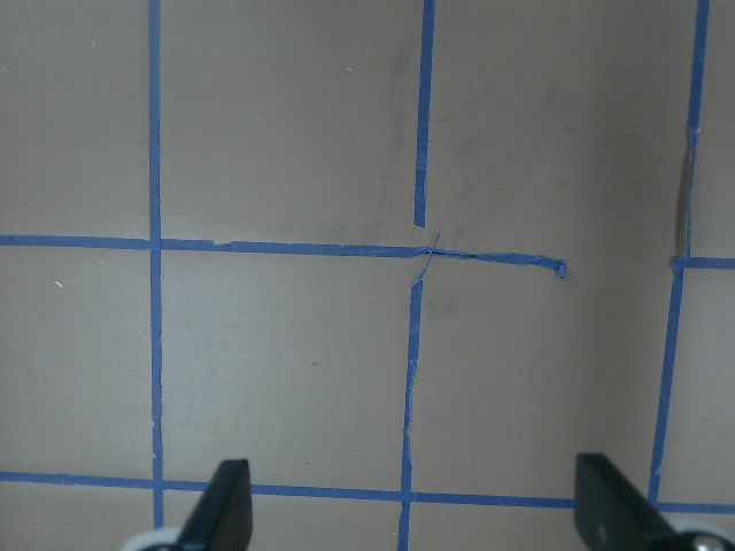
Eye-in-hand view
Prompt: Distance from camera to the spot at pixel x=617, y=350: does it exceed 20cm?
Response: Yes.

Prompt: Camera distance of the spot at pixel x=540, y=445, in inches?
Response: 20.0in.

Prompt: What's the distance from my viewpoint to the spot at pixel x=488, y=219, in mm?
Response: 487mm.

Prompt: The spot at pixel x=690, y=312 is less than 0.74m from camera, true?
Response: Yes.

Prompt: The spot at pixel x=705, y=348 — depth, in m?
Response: 0.494m.

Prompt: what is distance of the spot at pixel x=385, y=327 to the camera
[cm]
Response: 50.1cm.

